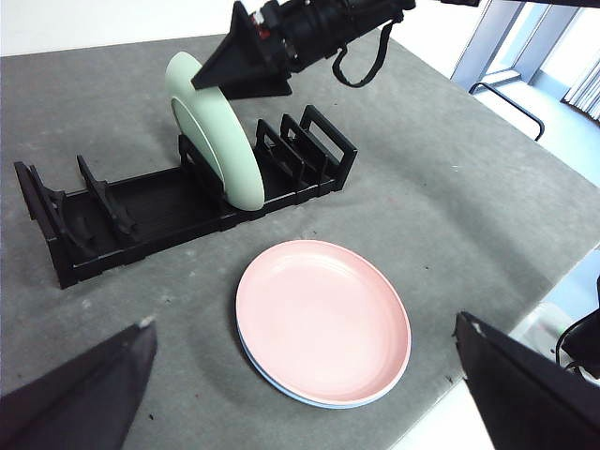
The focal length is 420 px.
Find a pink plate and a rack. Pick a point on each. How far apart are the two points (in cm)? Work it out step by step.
Pink plate: at (323, 325), depth ≈ 48.5 cm
Rack: at (103, 227), depth ≈ 50.5 cm
Difference across the image ≈ 28.3 cm
Depth difference = 50.5 − 48.5 = 2.0 cm
Straight-line distance = √(difference across the image² + depth difference²) = √(28.3² + 2.0²) = 28.4 cm
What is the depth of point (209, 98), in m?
0.423
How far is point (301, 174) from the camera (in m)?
0.588
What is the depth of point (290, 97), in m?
0.810
